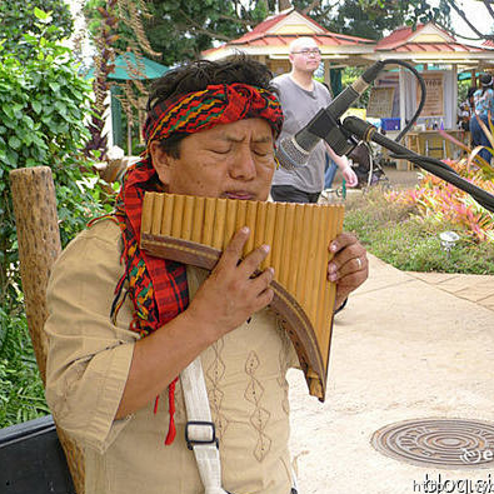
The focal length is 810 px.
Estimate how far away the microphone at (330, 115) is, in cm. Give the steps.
Opposite edges: (275, 152), (384, 66)
Physical size parallel to the image plane ≈ 28.1 cm
Size in the image = √((384 - 275)² + (152 - 66)²) = 139 px
Distance from the camera = focal length × physical size / size in the image = 810 × 28.1 / 139 = 163.7 cm
